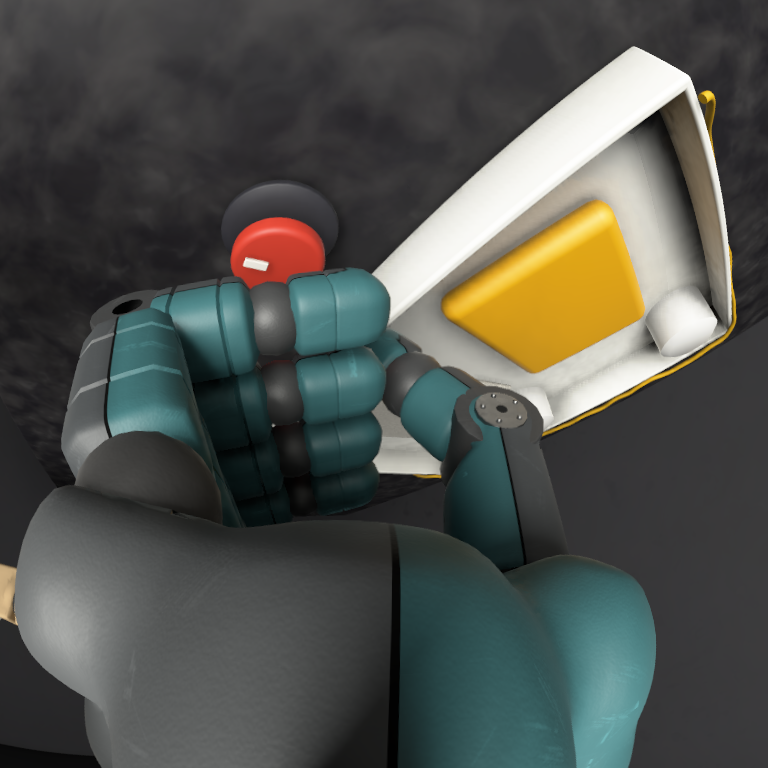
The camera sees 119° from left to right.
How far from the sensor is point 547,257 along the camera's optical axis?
0.763 feet

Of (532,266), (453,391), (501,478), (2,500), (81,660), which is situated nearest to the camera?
(81,660)

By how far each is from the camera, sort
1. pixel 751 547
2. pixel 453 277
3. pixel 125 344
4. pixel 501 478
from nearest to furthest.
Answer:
pixel 125 344 < pixel 501 478 < pixel 453 277 < pixel 751 547

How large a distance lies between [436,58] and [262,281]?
16.0cm

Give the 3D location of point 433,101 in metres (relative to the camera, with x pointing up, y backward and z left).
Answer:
(0.151, -0.156, -0.026)

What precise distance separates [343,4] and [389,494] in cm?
111.6

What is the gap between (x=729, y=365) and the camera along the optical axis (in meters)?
0.560

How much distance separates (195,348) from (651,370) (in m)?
0.551

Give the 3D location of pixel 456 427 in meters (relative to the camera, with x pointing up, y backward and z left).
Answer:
(-0.014, -0.116, -0.023)

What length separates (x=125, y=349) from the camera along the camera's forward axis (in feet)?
0.213

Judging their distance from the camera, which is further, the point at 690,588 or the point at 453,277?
the point at 690,588

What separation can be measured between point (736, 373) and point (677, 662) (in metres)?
0.669

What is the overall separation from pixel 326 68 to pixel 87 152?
0.141 m

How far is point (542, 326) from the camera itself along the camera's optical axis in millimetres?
310

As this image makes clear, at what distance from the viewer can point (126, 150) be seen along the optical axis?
14.1cm

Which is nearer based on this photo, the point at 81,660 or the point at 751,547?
the point at 81,660

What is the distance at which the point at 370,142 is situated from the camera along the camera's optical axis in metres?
0.176

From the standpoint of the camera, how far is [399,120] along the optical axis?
16.5cm

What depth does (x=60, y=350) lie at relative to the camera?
0.268m

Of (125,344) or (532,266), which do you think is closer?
(125,344)

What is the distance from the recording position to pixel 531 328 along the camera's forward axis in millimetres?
310

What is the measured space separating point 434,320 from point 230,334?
256 mm

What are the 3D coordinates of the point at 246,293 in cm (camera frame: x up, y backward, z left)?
(2.5, -9.6, 3.8)
